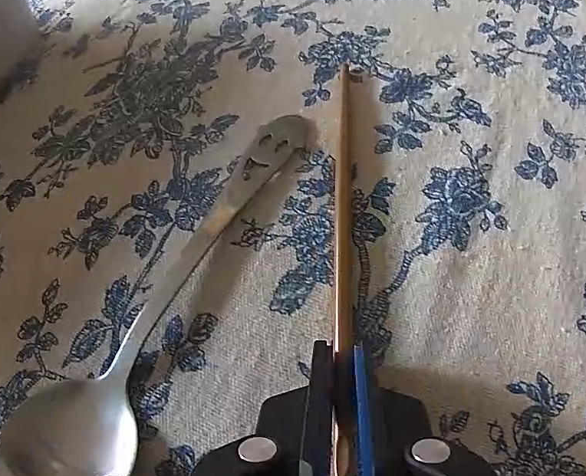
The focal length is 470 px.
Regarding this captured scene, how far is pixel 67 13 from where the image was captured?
245 mm

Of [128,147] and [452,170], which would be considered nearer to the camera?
[452,170]

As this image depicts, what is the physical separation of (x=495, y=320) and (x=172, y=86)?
6.24 inches

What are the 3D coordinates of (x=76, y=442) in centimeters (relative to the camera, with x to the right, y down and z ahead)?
(-6.5, 5.9, 11.9)

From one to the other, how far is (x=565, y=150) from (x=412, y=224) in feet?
0.243

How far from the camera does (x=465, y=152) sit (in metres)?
0.163

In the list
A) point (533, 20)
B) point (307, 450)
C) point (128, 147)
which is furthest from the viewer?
point (533, 20)

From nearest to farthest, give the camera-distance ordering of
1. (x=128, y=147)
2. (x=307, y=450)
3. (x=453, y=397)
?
(x=307, y=450) < (x=453, y=397) < (x=128, y=147)

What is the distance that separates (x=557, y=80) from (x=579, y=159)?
4.7 cm

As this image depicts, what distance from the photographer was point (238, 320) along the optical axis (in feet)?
0.455

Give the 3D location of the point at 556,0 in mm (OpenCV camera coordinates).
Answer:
(147, -138, 215)

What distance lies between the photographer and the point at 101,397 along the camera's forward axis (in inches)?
5.03

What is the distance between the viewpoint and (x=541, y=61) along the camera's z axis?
0.613 feet

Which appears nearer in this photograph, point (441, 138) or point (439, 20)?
point (441, 138)

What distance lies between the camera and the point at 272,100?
0.184m

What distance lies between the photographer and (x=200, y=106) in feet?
0.609

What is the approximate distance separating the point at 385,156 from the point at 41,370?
5.49 inches

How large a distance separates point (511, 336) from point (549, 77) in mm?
126

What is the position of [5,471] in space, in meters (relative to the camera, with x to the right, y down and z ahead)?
(-0.083, 0.065, 0.104)

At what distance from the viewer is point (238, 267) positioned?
5.82 inches

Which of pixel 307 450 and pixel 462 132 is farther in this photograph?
pixel 462 132

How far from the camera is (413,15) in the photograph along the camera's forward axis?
208 mm

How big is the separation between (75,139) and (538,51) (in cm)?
21.4
